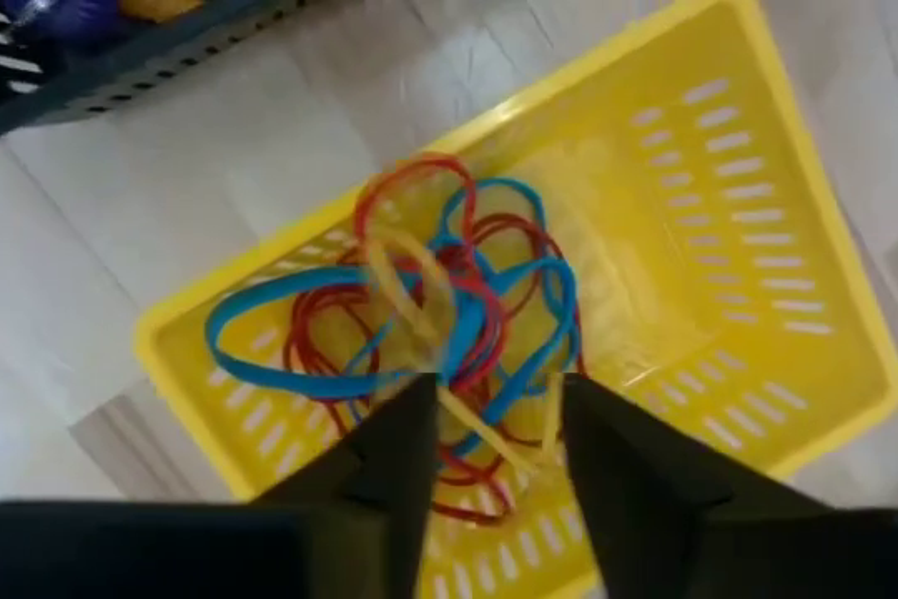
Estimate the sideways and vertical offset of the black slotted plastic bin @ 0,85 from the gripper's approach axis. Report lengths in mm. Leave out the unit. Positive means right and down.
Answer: [-121, -59]
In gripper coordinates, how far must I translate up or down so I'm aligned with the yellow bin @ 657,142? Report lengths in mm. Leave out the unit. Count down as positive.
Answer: -44
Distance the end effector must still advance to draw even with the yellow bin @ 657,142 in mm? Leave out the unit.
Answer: 70
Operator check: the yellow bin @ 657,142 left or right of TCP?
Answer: right
